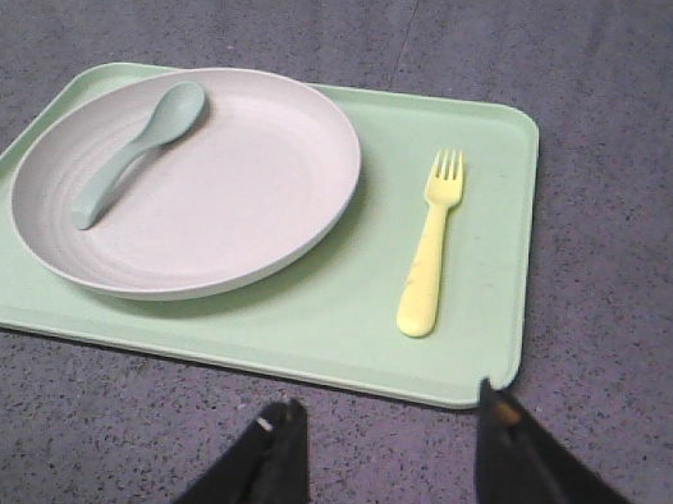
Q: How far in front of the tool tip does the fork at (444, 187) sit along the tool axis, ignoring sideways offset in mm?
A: Approx. 330 mm
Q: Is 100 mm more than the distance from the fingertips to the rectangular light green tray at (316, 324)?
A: No
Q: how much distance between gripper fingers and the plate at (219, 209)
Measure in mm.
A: Approx. 336 mm
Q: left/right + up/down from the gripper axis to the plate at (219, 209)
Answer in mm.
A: 111 mm left, then 39 mm down
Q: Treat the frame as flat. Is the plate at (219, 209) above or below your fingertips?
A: Above
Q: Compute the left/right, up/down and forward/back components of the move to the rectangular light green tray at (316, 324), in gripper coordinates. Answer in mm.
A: 39 mm left, then 86 mm down, then 234 mm forward
